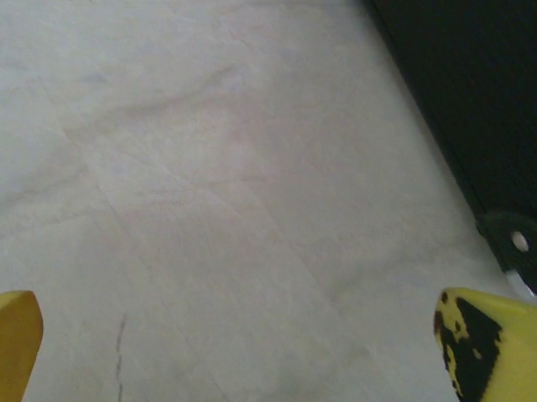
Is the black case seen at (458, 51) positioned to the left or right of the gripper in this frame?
right
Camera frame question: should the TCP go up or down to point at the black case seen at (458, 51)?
Up in the wrist-cam view.
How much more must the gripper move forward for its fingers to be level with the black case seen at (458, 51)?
10.8 centimeters from the fingertips.
